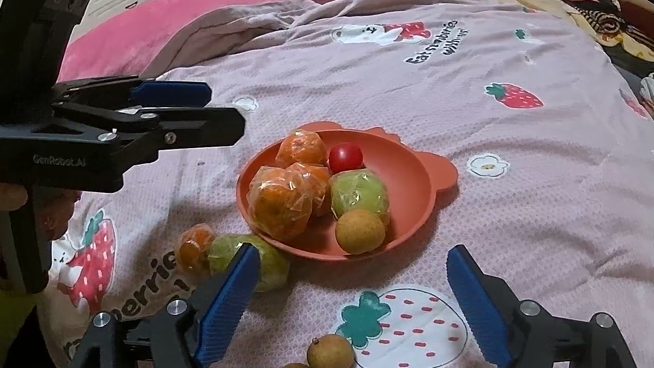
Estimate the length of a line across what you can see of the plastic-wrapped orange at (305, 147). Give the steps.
Real span ~ 3.9 cm
Opposite edges: (279, 149), (325, 147)
Span in pixels = sqrt((325 - 279)**2 + (149 - 147)**2) = 46 px
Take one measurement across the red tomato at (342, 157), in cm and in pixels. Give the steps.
Real span ~ 2.9 cm
Opposite edges: (328, 160), (362, 153)
Span in pixels = sqrt((362 - 328)**2 + (160 - 153)**2) = 35 px
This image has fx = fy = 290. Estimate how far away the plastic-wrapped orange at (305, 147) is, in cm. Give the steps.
Depth = focal length * real span / span in pixels = 290 * 3.9 / 46 = 24.6 cm
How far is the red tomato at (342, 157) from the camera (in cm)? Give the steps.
Depth = focal length * real span / span in pixels = 290 * 2.9 / 35 = 24.0 cm
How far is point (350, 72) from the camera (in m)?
0.349
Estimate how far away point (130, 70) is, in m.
0.361
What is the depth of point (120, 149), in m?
0.081
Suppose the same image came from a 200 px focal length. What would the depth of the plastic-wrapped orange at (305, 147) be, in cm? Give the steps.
Depth = focal length * real span / span in pixels = 200 * 3.9 / 46 = 17.0 cm
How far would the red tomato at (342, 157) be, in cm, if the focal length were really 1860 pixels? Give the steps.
Depth = focal length * real span / span in pixels = 1860 * 2.9 / 35 = 154.1 cm
